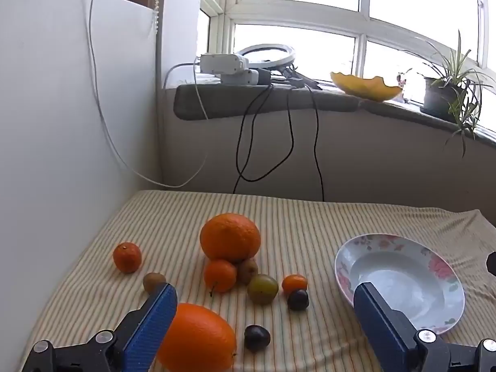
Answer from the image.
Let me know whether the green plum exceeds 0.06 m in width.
no
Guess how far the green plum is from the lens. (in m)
It's roughly 0.252 m from the lens.
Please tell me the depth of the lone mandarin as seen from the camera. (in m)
That's 0.269 m.
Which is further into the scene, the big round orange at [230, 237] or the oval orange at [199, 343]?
The big round orange sits farther back.
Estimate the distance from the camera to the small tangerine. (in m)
Maybe 0.267 m.
